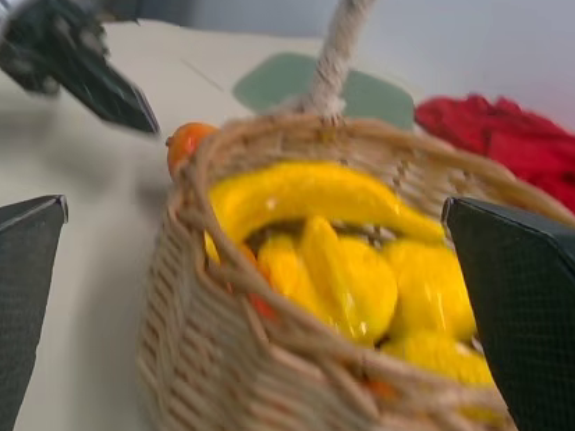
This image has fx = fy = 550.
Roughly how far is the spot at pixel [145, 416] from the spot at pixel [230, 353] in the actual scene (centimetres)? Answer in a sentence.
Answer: The distance separating the spot at pixel [145, 416] and the spot at pixel [230, 353] is roughly 7.4 centimetres.
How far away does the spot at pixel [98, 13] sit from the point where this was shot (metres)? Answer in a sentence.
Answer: In camera coordinates, the spot at pixel [98, 13] has a depth of 0.315 metres.
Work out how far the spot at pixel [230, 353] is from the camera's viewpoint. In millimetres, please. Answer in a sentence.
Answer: The distance between the lens and the spot at pixel [230, 353] is 186 millimetres.
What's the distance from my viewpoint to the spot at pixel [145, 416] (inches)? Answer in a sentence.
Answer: The spot at pixel [145, 416] lies at roughly 9.2 inches from the camera.
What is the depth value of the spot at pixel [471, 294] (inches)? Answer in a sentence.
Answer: Measured from the camera, the spot at pixel [471, 294] is 3.8 inches away.
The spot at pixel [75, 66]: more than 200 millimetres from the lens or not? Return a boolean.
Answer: True
